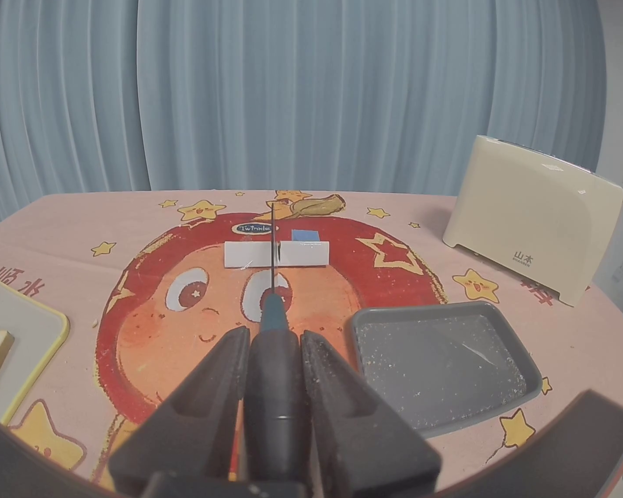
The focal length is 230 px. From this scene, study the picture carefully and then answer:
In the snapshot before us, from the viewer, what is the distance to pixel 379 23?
609 millimetres

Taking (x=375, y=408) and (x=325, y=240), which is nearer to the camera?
(x=375, y=408)

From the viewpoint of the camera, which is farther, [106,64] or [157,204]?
[106,64]

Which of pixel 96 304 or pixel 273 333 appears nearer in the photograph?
pixel 273 333

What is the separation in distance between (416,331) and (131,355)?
0.237 metres

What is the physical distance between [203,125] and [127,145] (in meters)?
0.367

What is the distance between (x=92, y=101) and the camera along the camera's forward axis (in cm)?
55.6

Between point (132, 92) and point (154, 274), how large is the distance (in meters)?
0.927

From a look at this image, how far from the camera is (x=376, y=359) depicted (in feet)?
0.549

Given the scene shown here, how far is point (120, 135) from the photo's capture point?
26.64 inches

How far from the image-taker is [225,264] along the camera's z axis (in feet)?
0.790

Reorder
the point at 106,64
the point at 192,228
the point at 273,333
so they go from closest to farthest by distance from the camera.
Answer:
the point at 273,333
the point at 192,228
the point at 106,64

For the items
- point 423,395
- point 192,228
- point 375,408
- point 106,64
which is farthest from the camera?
point 106,64

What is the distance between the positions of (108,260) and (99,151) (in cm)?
95.0

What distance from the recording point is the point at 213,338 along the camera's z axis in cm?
17.1

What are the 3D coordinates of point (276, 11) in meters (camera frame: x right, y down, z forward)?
(-0.095, -0.863, 0.548)

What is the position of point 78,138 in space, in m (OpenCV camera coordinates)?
(-1.097, -0.496, 0.643)

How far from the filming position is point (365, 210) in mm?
409

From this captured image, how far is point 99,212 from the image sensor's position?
0.310 metres

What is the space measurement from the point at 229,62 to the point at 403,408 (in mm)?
1025

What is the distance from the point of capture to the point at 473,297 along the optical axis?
0.238 m

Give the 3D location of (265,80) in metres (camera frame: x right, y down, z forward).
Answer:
(-0.159, -0.636, 0.699)

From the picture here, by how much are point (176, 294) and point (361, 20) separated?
40.55 inches
